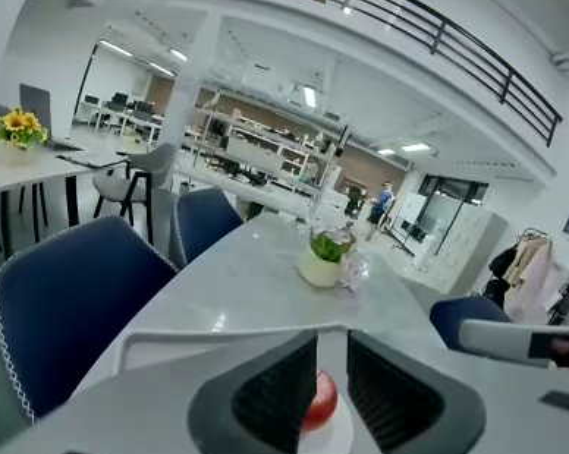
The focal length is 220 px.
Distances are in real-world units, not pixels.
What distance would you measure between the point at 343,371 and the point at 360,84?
153.82 inches

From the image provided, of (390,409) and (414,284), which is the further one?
(414,284)

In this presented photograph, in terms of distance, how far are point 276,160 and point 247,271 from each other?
7.463ft

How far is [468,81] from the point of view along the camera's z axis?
1.814 m

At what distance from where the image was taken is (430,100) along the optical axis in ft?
6.810

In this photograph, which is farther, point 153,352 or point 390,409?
point 153,352

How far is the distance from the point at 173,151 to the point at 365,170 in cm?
455.6

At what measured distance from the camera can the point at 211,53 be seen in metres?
2.314

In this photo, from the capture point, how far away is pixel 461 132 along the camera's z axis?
2608mm

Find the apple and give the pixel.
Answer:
(321,397)

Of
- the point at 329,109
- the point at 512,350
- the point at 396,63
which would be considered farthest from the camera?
the point at 329,109

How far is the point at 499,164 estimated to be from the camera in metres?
2.756

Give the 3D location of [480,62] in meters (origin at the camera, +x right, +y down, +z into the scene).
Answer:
(2.550, -2.336, 1.847)

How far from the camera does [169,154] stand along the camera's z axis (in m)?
1.541

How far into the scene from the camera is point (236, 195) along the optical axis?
3033mm

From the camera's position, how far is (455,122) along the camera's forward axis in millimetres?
2377

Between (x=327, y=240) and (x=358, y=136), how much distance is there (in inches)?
199.72

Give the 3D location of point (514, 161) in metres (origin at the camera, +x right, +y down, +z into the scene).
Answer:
(3.371, -1.013, 2.145)
